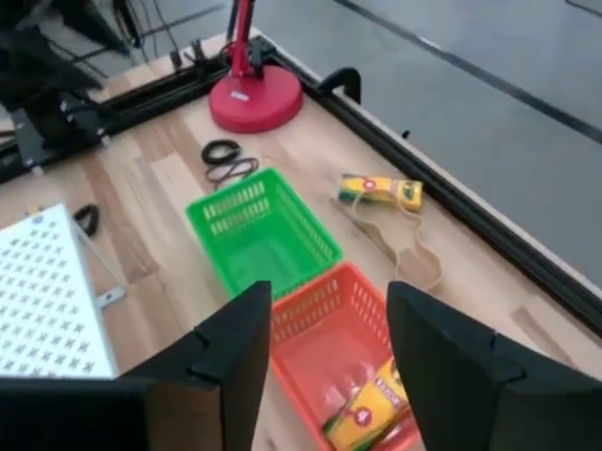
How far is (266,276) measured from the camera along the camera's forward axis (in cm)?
45.1

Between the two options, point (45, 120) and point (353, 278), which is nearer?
point (353, 278)

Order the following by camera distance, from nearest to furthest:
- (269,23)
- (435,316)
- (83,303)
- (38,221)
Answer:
(435,316) < (83,303) < (38,221) < (269,23)

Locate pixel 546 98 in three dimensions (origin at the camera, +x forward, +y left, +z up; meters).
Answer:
(1.978, -1.178, 0.612)

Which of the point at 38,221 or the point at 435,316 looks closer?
the point at 435,316

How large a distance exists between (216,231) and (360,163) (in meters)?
0.21

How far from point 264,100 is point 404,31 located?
223.0 cm

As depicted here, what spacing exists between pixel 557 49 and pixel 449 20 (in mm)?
639

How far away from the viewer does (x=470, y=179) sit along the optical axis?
168.3 cm

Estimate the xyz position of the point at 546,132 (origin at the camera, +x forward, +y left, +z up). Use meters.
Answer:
(1.825, -1.087, 0.415)

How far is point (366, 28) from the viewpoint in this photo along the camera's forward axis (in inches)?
100.53

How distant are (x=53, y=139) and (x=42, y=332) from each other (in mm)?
420

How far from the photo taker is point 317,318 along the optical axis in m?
0.41

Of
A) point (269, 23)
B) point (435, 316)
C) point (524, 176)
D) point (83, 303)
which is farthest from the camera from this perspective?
point (269, 23)

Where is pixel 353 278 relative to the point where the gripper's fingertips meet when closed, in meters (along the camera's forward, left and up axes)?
(0.274, -0.041, -0.031)

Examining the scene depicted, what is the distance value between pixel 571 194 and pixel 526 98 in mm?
638

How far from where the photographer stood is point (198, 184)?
55.2cm

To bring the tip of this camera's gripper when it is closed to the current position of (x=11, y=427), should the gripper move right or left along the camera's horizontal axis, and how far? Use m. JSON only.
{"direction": "left", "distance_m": 0.034}

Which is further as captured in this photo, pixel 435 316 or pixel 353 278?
pixel 353 278

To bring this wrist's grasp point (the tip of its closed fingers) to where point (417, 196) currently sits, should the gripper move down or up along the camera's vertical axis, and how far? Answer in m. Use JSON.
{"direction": "up", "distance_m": 0.054}

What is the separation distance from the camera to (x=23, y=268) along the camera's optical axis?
0.31 metres

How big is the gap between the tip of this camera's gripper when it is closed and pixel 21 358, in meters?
0.26

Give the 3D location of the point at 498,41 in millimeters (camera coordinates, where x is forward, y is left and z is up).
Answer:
(2326, -1117, 1041)

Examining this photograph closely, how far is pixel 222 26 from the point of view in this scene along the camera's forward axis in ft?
8.90

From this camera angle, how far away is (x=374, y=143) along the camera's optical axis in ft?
1.83

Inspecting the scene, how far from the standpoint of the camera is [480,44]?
7.628 feet

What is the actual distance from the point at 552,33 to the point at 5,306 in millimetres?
2860
